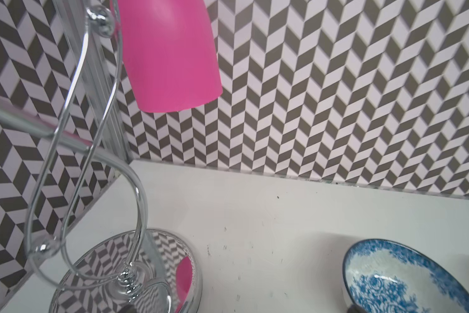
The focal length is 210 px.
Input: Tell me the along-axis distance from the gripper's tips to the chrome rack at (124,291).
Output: approx. 3.6 in
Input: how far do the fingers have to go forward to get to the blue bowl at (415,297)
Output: approx. 3.4 in
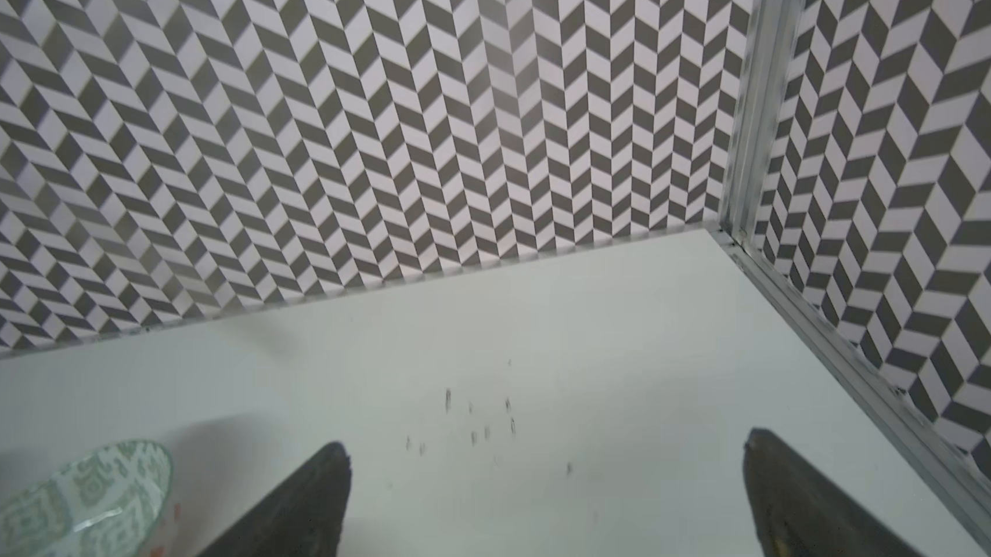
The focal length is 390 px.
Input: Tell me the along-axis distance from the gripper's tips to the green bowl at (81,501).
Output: approx. 3.5 in
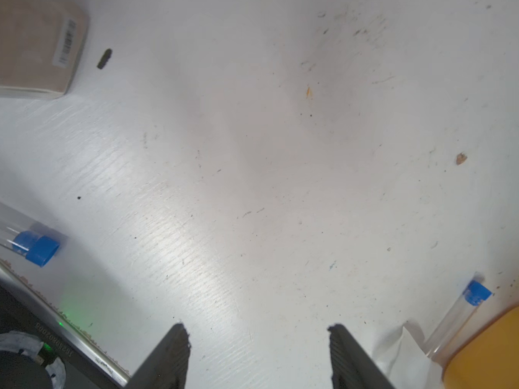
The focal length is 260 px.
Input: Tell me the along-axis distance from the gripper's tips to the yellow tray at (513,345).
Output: approx. 4.0 in
